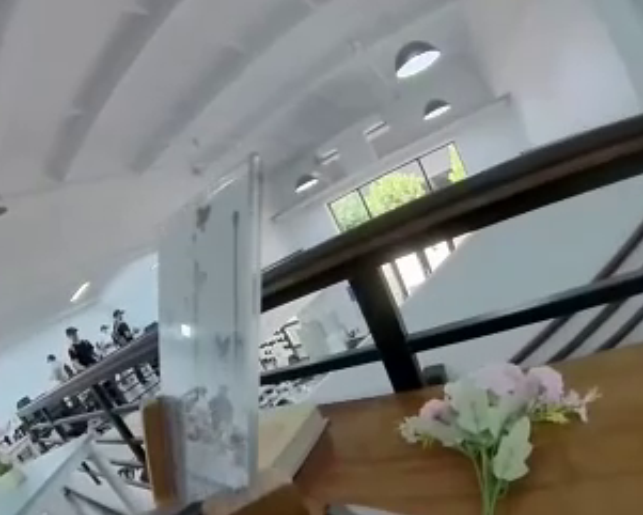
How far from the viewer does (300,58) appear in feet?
15.346

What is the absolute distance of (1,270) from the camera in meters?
3.309

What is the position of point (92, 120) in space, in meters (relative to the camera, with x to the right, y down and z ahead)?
(-2.603, -1.778, 3.300)

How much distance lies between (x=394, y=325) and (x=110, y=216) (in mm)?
5386

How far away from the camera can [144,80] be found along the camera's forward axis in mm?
3509

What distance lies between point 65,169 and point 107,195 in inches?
36.73

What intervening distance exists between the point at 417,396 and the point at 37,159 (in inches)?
196.45

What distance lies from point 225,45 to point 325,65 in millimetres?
1712

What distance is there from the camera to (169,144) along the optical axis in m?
4.709

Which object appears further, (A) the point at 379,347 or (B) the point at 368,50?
(B) the point at 368,50

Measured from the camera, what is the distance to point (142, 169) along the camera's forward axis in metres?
4.944

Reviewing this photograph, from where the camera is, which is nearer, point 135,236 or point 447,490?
point 447,490

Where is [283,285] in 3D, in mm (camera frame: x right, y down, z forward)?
(-75, 53, 630)

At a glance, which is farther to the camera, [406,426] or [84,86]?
[84,86]

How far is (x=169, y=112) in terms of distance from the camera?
443.3cm

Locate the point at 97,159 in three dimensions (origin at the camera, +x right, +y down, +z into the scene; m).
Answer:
(-3.262, -1.650, 4.246)

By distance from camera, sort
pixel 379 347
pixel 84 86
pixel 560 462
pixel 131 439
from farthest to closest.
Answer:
pixel 84 86, pixel 131 439, pixel 379 347, pixel 560 462

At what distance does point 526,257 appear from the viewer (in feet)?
5.611

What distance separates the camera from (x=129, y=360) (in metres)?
0.944

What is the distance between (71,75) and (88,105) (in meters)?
0.547

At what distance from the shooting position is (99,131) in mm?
3752

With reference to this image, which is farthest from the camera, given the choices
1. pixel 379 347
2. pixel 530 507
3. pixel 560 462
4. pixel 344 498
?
pixel 379 347

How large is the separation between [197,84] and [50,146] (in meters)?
2.113
